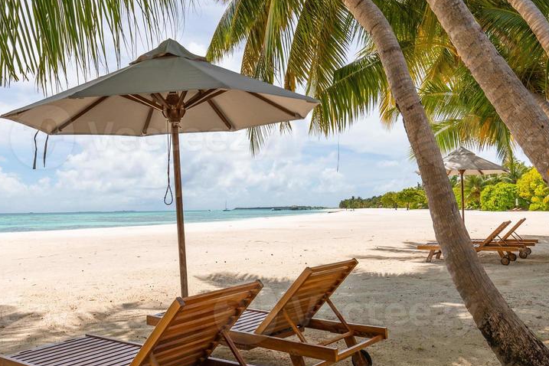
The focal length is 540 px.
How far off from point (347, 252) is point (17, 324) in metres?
7.44

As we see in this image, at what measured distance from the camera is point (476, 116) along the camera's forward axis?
14328 mm

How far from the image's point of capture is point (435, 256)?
34.6ft

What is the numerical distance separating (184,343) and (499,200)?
28.3 meters

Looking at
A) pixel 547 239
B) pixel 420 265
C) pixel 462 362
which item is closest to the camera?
pixel 462 362

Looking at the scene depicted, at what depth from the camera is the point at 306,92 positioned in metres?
11.0

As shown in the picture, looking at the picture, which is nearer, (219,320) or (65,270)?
(219,320)

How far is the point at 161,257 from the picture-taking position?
11746mm

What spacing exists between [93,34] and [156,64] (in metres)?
1.04

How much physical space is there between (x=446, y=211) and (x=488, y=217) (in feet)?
66.8

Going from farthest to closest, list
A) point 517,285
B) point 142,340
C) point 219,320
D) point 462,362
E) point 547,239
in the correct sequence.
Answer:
point 547,239 → point 517,285 → point 142,340 → point 462,362 → point 219,320

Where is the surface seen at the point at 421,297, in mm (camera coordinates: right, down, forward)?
(1939, 1489, 7051)

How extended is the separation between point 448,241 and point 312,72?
22.6 feet

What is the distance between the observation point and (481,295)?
3.88m

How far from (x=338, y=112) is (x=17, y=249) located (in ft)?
29.7

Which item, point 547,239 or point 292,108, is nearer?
point 292,108

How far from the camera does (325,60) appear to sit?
9656 mm

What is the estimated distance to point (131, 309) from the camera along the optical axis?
22.1ft

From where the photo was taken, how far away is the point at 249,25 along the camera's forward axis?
1004 cm

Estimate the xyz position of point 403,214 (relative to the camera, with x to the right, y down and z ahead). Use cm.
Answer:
(710, 165, 2918)

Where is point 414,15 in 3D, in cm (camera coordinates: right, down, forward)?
(266, -317, 997)

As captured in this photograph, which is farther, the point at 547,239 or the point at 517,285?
the point at 547,239

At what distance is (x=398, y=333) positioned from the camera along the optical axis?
5.35 m
